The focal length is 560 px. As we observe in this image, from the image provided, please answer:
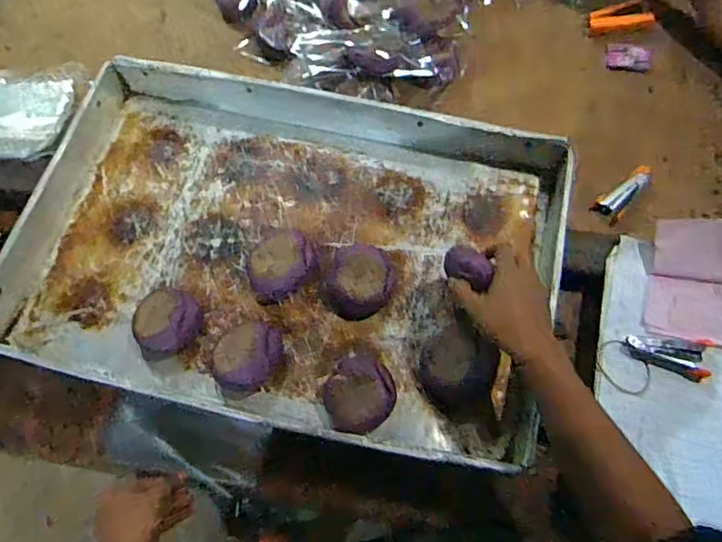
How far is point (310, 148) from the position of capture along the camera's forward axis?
76.2 cm

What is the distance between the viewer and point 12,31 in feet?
2.986

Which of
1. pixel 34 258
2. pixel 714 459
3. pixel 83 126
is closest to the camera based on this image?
pixel 714 459

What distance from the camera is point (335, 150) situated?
0.767m

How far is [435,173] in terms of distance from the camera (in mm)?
748

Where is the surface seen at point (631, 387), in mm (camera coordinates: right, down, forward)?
(307, 132, 636)

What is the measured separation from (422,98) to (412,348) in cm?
37.1

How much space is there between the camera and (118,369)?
0.645m

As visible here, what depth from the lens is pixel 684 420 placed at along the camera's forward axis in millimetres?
620

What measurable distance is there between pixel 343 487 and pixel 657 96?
0.701 m

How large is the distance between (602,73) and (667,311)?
1.311 feet

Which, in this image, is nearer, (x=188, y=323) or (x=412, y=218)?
(x=188, y=323)

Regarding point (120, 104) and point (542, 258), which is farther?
point (120, 104)

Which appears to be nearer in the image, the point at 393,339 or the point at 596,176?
the point at 393,339

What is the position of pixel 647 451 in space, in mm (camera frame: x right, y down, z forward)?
(313, 197, 612)

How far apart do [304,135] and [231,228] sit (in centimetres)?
16.6

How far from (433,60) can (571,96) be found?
0.216m

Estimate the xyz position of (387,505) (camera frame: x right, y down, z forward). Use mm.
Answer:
(29, 265, 636)

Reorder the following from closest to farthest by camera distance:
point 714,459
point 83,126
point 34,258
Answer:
point 714,459 → point 34,258 → point 83,126

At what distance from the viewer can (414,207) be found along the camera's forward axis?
2.402 feet

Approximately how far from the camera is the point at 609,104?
82.9cm

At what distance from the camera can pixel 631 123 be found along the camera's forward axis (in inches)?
32.20

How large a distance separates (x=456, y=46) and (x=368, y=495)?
2.088 ft
